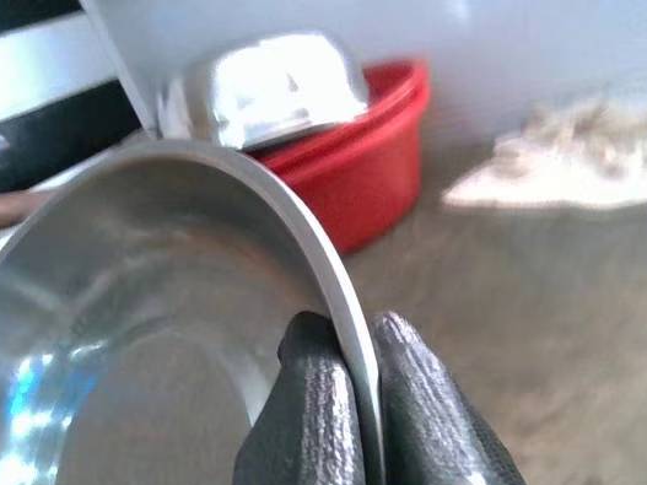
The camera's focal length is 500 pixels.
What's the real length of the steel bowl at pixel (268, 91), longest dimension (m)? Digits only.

0.177

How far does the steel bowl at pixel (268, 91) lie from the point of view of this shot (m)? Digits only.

0.393

